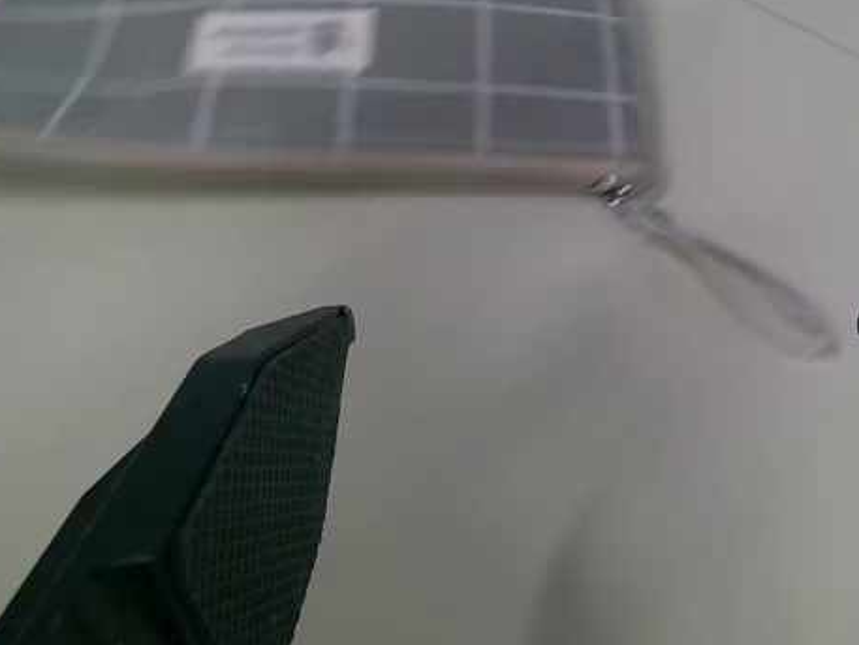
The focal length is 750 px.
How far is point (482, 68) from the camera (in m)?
0.23
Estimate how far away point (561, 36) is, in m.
0.24
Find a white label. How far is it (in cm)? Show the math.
Pixel: (232, 42)
Endpoints: (190, 42), (373, 42)
Size in pixels = 373 − 190 = 183 px
Physical size ≈ 5.6 cm
Depth = focal length × physical size / size in pixels = 750 × 5.6 / 183 = 23.0 cm
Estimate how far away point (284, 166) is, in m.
0.21
